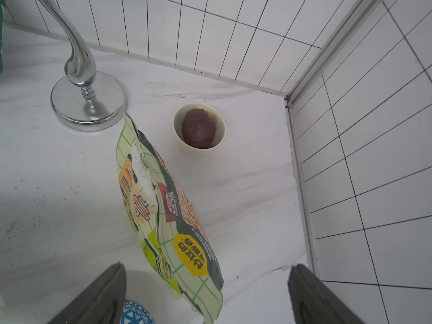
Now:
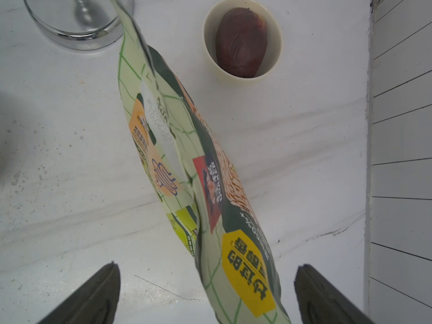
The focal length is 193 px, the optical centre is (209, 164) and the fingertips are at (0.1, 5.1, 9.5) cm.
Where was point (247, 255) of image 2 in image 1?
[192, 247]
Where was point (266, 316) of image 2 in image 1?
[200, 277]
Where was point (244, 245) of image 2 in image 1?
[190, 242]
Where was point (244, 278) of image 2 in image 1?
[187, 256]
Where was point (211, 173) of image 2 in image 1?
[170, 196]
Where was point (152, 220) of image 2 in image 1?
[128, 261]
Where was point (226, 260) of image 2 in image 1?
[176, 245]
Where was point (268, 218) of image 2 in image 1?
[227, 256]
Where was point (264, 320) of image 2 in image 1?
[198, 279]
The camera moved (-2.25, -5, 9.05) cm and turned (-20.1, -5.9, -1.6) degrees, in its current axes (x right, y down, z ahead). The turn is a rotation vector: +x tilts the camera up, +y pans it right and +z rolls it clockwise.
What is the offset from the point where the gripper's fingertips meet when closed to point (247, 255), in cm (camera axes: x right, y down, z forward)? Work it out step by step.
In image 1: (192, 247)
Lens distortion: small
Corrected for the turn = (192, 247) rotated by (20.1, 5.9, 1.6) degrees = (211, 174)
Parallax in y = 174 − 255 = -81 px
Pixels from centre = 174 − 164 = 10 px
Depth = (focal length × move down − pixels from centre × move ahead) / parallax = (193 × (-5) − 10 × 9.05) / (-81) = (-965 − 90.5) / (-81) = -1055.5 / (-81) = 13.0 cm
Right of the camera ≈ 2.6 cm
Down from the camera ≈ 5.8 cm
Offset = (right, down, depth) − fingertips = (2.6, 5.8, 13.0) − (0.1, 5.1, 9.5) = (2.5, 0.7, 3.5) cm
Between the fingers? no
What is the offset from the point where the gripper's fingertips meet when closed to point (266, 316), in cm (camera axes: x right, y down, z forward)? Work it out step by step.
In image 1: (200, 277)
Lens distortion: small
Corrected for the turn = (200, 277) rotated by (20.1, 5.9, 1.6) degrees = (218, 199)
Parallax in y = 199 − 316 = -117 px
Pixels from centre = 199 − 164 = 35 px
Depth = (focal length × move down − pixels from centre × move ahead) / parallax = (193 × (-5) − 35 × 9.05) / (-117) = (-965 − 316.75) / (-117) = -1281.75 / (-117) = 11.0 cm
Right of the camera ≈ 3.3 cm
Down from the camera ≈ 8.1 cm
Offset = (right, down, depth) − fingertips = (3.3, 8.1, 11.0) − (0.1, 5.1, 9.5) = (3.2, 3.0, 1.5) cm
Between the fingers? no
